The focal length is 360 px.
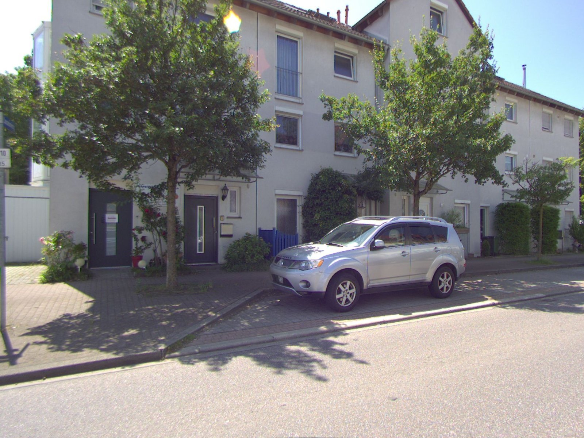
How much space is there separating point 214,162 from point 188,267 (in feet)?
12.5

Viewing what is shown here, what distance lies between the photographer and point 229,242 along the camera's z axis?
37.5ft

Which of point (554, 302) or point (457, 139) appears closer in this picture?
point (554, 302)

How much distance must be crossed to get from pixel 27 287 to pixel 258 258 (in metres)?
5.44

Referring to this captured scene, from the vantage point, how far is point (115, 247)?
10235mm

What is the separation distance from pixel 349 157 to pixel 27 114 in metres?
10.3

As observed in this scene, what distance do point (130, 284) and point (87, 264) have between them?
2.96m

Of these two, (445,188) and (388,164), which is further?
(445,188)

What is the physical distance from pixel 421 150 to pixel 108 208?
28.1 ft

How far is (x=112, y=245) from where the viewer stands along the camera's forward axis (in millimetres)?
10247

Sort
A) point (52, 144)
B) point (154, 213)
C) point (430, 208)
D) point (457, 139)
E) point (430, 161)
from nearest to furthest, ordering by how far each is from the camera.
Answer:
point (52, 144), point (457, 139), point (154, 213), point (430, 161), point (430, 208)

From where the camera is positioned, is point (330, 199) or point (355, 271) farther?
point (330, 199)

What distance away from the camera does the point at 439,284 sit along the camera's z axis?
296 inches

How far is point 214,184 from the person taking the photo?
11.5m

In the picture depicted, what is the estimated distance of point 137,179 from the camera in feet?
34.2

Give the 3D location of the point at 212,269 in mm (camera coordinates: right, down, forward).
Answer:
(-2209, 1369, 10233)

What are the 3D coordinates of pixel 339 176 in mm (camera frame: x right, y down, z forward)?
(1631, -1386, 12067)

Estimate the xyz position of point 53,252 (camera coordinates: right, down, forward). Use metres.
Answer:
(-5.98, 0.81, 9.39)

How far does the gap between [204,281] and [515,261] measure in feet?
37.8

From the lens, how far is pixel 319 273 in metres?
6.15

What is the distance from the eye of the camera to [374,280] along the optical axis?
6.71m

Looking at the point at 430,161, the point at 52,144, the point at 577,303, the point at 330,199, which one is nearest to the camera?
the point at 52,144

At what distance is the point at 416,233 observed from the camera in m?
7.66
